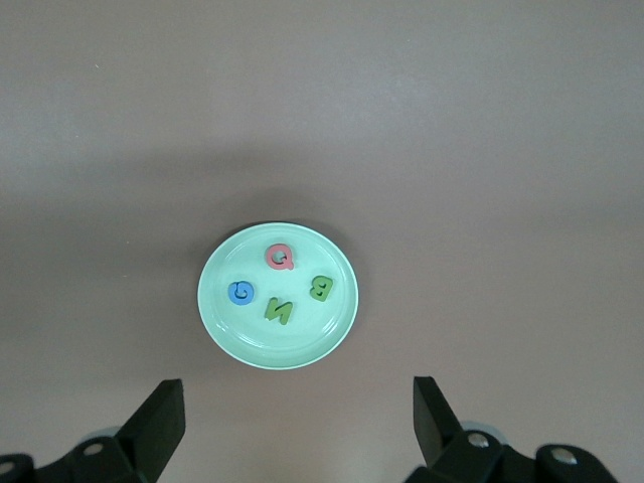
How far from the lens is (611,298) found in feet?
1.772

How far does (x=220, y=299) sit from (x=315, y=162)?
211 mm

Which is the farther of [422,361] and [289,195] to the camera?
[422,361]

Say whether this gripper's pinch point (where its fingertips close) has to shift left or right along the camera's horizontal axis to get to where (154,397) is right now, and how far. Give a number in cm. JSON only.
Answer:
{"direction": "left", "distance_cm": 4.7}

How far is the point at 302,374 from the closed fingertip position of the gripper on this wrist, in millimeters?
403

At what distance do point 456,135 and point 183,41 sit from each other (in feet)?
1.076

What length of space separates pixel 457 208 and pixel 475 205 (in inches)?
0.92

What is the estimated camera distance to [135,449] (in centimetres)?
11.2

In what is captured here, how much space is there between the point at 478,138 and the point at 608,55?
0.567 feet

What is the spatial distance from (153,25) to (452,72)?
0.335m

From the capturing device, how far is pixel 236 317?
20.05 inches

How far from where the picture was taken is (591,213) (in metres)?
0.503

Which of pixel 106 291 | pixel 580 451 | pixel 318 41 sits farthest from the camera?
pixel 106 291

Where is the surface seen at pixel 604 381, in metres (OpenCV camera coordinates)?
(0.421, 0.209, 0.580)

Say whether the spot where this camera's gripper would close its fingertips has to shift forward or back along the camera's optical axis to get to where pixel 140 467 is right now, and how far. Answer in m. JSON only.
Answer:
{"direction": "back", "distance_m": 0.050}

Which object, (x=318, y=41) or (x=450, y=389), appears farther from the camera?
(x=450, y=389)

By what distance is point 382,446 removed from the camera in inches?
23.22

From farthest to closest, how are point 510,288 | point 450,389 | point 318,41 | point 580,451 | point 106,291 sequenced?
point 450,389, point 510,288, point 106,291, point 318,41, point 580,451

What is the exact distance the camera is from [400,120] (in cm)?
45.7

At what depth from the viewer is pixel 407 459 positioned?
0.599m

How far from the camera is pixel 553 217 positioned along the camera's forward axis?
1.647 feet

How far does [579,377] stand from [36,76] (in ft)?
2.650

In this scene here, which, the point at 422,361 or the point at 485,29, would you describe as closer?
the point at 485,29

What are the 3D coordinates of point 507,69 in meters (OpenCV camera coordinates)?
(0.213, -0.201, 0.448)

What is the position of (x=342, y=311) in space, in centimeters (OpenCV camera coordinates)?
(2.4, 8.9, 51.0)

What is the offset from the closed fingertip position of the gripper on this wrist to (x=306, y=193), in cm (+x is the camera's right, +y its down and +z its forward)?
(-1.1, -12.0, 31.2)

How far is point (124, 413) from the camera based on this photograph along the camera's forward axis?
0.547 meters
